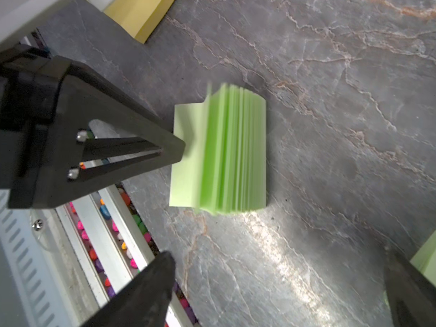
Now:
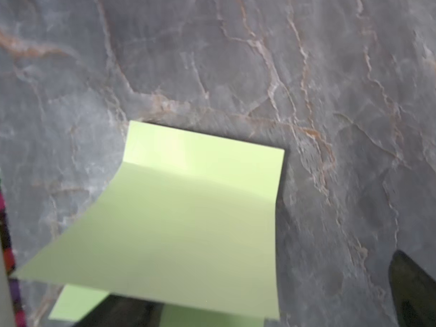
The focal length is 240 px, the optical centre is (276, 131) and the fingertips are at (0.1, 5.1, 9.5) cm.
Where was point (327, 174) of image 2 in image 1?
[304, 101]
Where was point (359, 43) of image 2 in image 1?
[281, 13]
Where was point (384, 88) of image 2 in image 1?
[312, 26]
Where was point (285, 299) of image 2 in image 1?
[320, 197]
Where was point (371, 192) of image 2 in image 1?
[341, 92]
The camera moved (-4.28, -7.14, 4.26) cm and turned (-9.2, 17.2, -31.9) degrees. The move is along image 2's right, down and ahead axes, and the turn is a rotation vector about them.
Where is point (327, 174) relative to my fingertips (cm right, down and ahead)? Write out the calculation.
In image 1: (304, 101)
Lens distortion: small
With the camera's turn undone = (304, 101) rotated by (9.2, -17.2, 31.9) degrees = (258, 63)
Disparity in y = 63 - 174 = -111 px
Pixels from centre = 63 - 131 = -68 px
Depth = (focal length * move down - pixels from centre * move ahead) / disparity = (240 * (-7.14) - (-68) * 4.26) / (-111) = (-1713.6 - (-289.68)) / (-111) = -1423.92 / (-111) = 12.8 cm
Right of the camera = (x - centre x) * depth / focal length = (327 - 276) * 12.8 / 240 = 2.7 cm
Down from the camera = (y - centre y) * depth / focal length = (174 - 131) * 12.8 / 240 = 2.3 cm
From the fingertips = (right, down, depth) - fingertips = (2.7, 2.3, 12.8) - (0.1, 5.1, 9.5) = (2.6, -2.8, 3.3) cm
Between the fingers? no
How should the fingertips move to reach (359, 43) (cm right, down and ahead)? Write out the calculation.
In image 1: (281, 13)
Lens distortion: small
With the camera's turn undone = (281, 13) rotated by (9.2, -17.2, 31.9) degrees = (288, -34)
Disparity in y = -34 - 43 = -77 px
Pixels from centre = -34 - 131 = -165 px
Depth = (focal length * move down - pixels from centre * move ahead) / disparity = (240 * (-7.14) - (-165) * 4.26) / (-77) = (-1713.6 - (-702.9)) / (-77) = -1010.7 / (-77) = 13.1 cm
Right of the camera: about 4.5 cm
Down from the camera: about -4.5 cm
From the fingertips = (right, down, depth) - fingertips = (4.5, -4.5, 13.1) - (0.1, 5.1, 9.5) = (4.4, -9.6, 3.6) cm
Between the fingers? no
